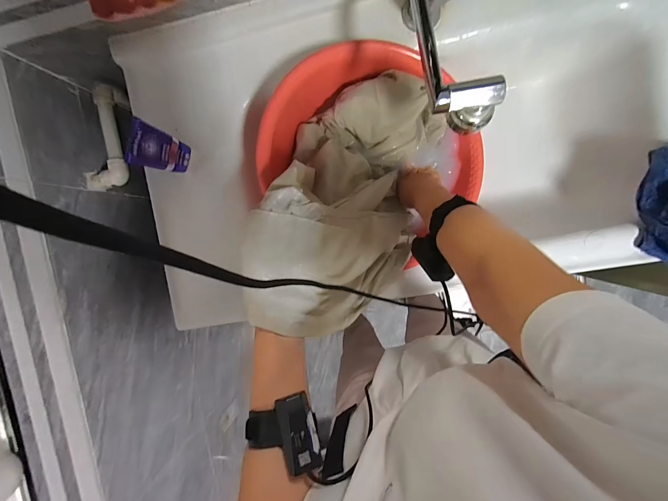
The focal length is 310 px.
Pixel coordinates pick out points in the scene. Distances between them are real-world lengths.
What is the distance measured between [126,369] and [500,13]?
1.003 metres

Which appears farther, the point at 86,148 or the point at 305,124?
the point at 86,148

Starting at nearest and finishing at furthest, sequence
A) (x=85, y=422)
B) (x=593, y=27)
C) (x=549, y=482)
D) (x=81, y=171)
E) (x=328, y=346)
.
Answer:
(x=549, y=482) → (x=593, y=27) → (x=85, y=422) → (x=81, y=171) → (x=328, y=346)

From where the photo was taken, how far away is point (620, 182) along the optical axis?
50.0 cm

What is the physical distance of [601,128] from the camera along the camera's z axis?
51.8 centimetres

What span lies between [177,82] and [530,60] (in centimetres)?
62.3

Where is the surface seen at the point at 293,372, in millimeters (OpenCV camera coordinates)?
(-47, 142, 364)

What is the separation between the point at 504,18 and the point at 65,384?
0.994 meters

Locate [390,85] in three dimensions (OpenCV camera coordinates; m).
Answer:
(0.090, -0.262, 0.493)

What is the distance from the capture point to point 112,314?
2.078 feet

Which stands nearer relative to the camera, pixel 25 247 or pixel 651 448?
pixel 651 448

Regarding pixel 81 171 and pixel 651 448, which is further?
pixel 81 171

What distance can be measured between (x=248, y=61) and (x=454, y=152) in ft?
1.257

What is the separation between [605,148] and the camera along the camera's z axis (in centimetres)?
51.5

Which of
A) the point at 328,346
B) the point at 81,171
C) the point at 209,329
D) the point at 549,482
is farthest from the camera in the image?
the point at 328,346

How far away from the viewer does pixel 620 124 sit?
1.629 feet

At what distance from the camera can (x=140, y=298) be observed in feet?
2.354

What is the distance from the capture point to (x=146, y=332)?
0.723 meters

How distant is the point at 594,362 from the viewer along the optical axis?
18.8 centimetres

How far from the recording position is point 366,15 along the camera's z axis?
0.492m

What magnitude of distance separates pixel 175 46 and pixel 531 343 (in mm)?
608

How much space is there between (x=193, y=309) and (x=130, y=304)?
0.650 ft

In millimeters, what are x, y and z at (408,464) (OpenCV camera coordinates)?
(62, 178, 259)
